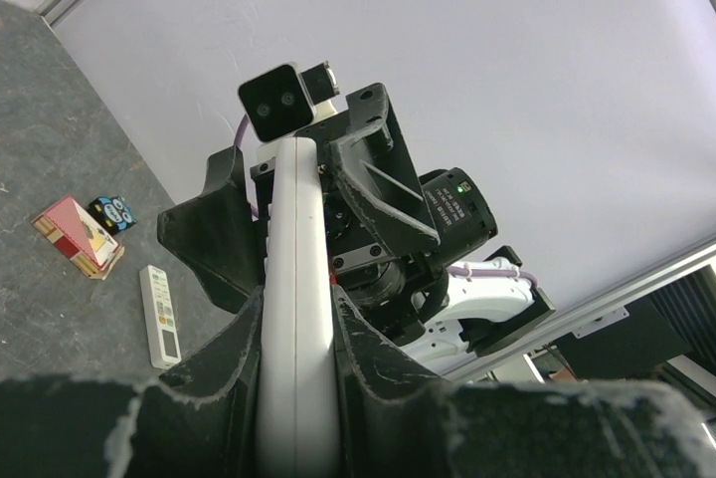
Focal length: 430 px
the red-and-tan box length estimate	98 mm
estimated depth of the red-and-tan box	511 mm
